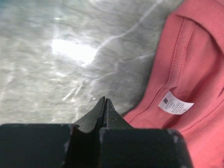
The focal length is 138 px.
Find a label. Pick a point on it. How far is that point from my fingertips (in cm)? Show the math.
Where the fingertips would meet: pixel (105, 101), depth ≈ 14.9 cm
Label: pixel (175, 103), depth ≈ 15.6 cm
Forward = object depth − fingertip depth = 15.6 − 14.9 = 0.7 cm
Right of the fingertips ≈ 7.9 cm
Down from the fingertips ≈ 0.4 cm
Distance = √(forward² + right² + down²) = √(0.7² + 7.9² + 0.4²) = 7.9 cm
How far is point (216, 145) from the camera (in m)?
0.201
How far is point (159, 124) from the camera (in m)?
0.183
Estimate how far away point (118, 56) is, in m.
0.145
